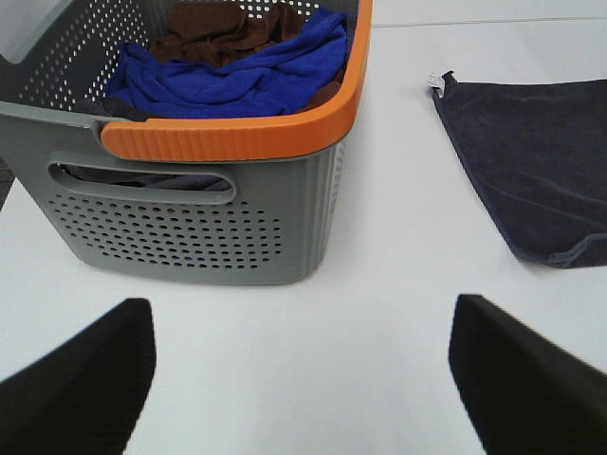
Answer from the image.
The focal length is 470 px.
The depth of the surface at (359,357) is 36.6 cm.
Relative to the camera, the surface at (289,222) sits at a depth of 33.1 cm.
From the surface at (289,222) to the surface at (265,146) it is 8.5 cm.
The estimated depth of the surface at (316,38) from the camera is 50.8 cm.
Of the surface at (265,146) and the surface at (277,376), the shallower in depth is the surface at (265,146).
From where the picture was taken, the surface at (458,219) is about 45.7 cm away.
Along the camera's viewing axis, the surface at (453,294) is 40.3 cm out.
